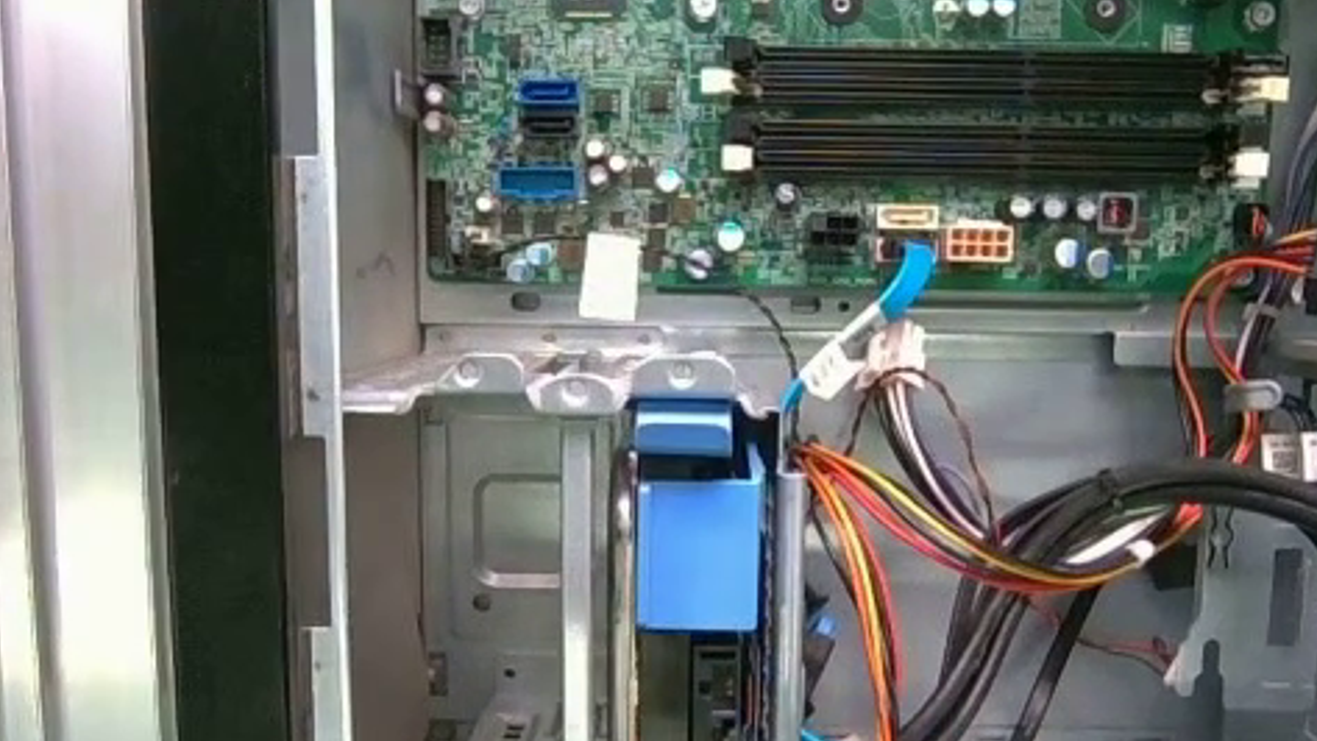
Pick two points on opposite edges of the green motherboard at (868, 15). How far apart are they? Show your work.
True span ≈ 24.4 cm
Edge pixels: (423, 8), (1280, 22)
Span in the image = sqrt((1280 - 423)^2 + (22 - 8)^2) = 857 px
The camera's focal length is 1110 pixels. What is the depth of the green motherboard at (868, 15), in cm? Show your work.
Depth = focal length * true span / span in the image = 1110 * 24.4 / 857 = 31.6 cm
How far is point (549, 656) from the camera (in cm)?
35.6
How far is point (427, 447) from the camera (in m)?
0.347
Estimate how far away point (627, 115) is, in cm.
31.9
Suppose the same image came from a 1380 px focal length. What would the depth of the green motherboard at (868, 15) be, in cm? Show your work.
Depth = focal length * true span / span in the image = 1380 * 24.4 / 857 = 39.3 cm
